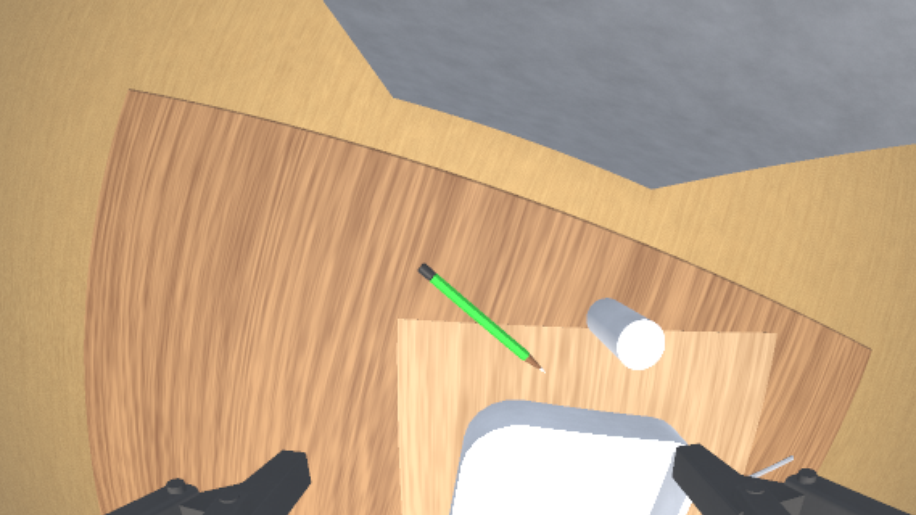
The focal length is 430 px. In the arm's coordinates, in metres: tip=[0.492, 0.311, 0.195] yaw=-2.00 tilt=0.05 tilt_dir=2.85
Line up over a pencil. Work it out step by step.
Pencil: at (477, 316)
Spot straight below the gripper: (486, 309)
Offset right in the picture ≈ -0.007 m
Offset up in the picture ≈ -0.003 m
Picture right, in the arm's axes = (cos(yaw), sin(yaw)) = (cos(-2.00), sin(-2.00)) = (-0.416, -0.909)
Picture up, in the arm's axes = (-sin(yaw), cos(yaw)) = (0.909, -0.416)
Move = offset right × picture right + offset up × picture up = -0.007 × (-0.416, -0.909) + (-0.003) × (0.909, -0.416) = (0.000, 0.008) m
New position = tip + move = (0.492, 0.311) + (0.000, 0.008) = (0.492, 0.319) m
Distance to move = √(0.000² + 0.008²) = 0.008 m
Lined up to begin with (within 0.02 m)? 0.008 < 0.02, so yes
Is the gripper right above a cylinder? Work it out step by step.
Cylinder: at (627, 333)
Spot straight below the gripper: (486, 309)
Offset right in the picture ≈ 0.080 m
Offset up in the picture ≈ -0.001 m
Picture right, in the arm's axes = (cos(yaw), sin(yaw)) = (cos(-2.00), sin(-2.00)) = (-0.416, -0.909)
Picture up, in the arm's axes = (-sin(yaw), cos(yaw)) = (0.909, -0.416)
Move = offset right × picture right + offset up × picture up = 0.080 × (-0.416, -0.909) + (-0.001) × (0.909, -0.416) = (-0.034, -0.072) m
New position = tip + move = (0.492, 0.311) + (-0.034, -0.072) = (0.458, 0.239) m
Distance to move = √((-0.034)² + (-0.072)²) = 0.080 m
Lined up (within 0.02 m)? 0.080 ≥ 0.02, so no
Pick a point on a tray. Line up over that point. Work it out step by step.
Tray: at (562, 494)
Spot straight below the gripper: (486, 309)
Offset right in the picture ≈ 0.061 m
Offset up in the picture ≈ -0.163 m
Picture right, in the arm's axes = (cos(yaw), sin(yaw)) = (cos(-2.00), sin(-2.00)) = (-0.416, -0.909)
Picture up, in the arm's axes = (-sin(yaw), cos(yaw)) = (0.909, -0.416)
Move = offset right × picture right + offset up × picture up = 0.061 × (-0.416, -0.909) + (-0.163) × (0.909, -0.416) = (-0.174, 0.012) m
New position = tip + move = (0.492, 0.311) + (-0.174, 0.012) = (0.318, 0.323) m
Distance to move = √((-0.174)² + 0.012²) = 0.174 m
Lined up to begin with (within 0.02 m)? 0.174 ≥ 0.02, so no
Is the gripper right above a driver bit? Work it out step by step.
Driver bit: at (771, 467)
Spot straight below the gripper: (486, 309)
Offset right in the picture ≈ 0.278 m
Offset up in the picture ≈ -0.168 m
Picture right, in the arm's axes = (cos(yaw), sin(yaw)) = (cos(-2.00), sin(-2.00)) = (-0.416, -0.909)
Picture up, in the arm's axes = (-sin(yaw), cos(yaw)) = (0.909, -0.416)
Move = offset right × picture right + offset up × picture up = 0.278 × (-0.416, -0.909) + (-0.168) × (0.909, -0.416) = (-0.268, -0.183) m
New position = tip + move = (0.492, 0.311) + (-0.268, -0.183) = (0.224, 0.128) m
Distance to move = √((-0.268)² + (-0.183)²) = 0.325 m
Lined up (within 0.02 m)? 0.325 ≥ 0.02, so no
